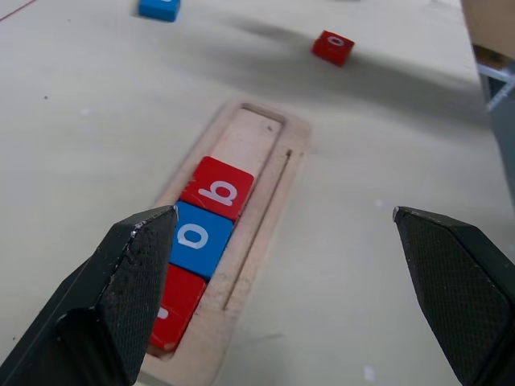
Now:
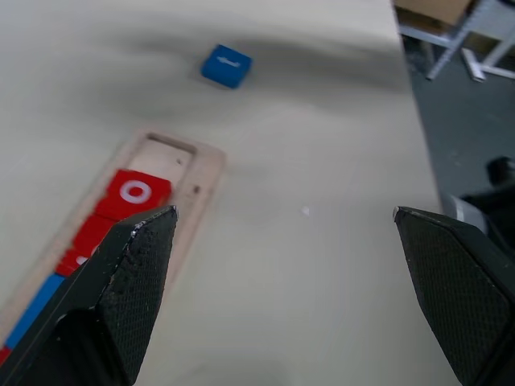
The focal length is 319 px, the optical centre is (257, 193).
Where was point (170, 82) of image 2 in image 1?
[262, 62]
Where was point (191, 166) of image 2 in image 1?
[282, 133]
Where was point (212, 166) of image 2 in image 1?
[301, 137]
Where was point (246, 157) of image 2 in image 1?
[332, 134]
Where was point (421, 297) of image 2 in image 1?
on the gripper
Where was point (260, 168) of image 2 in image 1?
[345, 146]
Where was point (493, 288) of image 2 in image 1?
on the gripper
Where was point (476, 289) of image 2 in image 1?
on the gripper
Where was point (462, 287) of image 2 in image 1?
on the gripper
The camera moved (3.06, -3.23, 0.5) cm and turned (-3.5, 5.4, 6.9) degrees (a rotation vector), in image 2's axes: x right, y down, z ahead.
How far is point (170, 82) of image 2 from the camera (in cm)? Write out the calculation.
Same point in image 1: (262, 62)
Lens distortion: small
With the camera's turn undone = (262, 62) rotated by (3.5, -5.4, -6.9) degrees = (214, 40)
Disparity in x = 214 - 170 = 44 px
Pixels from centre = 214 - 257 = -43 px
Depth = (focal length * move right - pixels from centre * move ahead) / disparity = (319 * 3.06 - (-43) * 0.5) / 44 = (976.14 - (-21.5)) / 44 = 997.64 / 44 = 22.7 cm
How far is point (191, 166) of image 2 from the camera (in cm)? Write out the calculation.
Same point in image 1: (282, 133)
Lens distortion: small
With the camera's turn undone = (282, 133) rotated by (3.5, -5.4, -6.9) degrees = (243, 112)
Disparity in y = 112 - 166 = -54 px
Pixels from centre = 112 - 193 = -81 px
Depth = (focal length * move down - pixels from centre * move ahead) / disparity = (319 * (-3.23) - (-81) * 0.5) / (-54) = (-1030.37 - (-40.5)) / (-54) = -989.87 / (-54) = 18.3 cm
